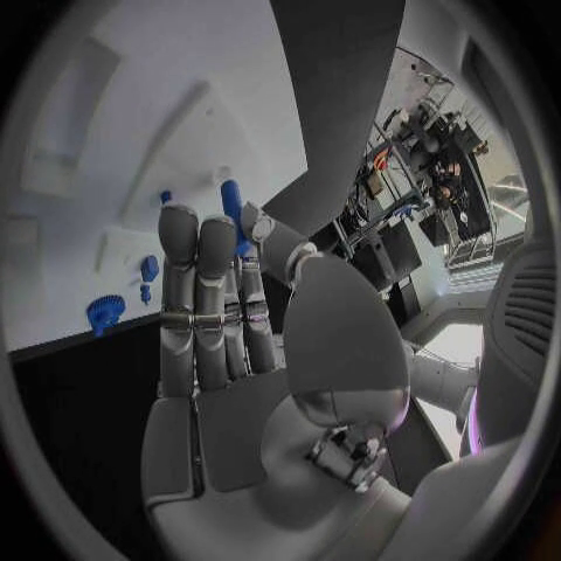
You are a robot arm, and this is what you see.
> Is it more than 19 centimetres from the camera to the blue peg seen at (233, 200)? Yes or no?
no
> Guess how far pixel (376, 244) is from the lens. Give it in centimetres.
96.2
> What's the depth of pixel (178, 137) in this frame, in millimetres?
73
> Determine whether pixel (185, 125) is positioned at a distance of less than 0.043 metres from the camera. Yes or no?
no
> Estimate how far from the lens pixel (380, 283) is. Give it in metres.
0.970
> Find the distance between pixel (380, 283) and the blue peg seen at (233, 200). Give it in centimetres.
115.8
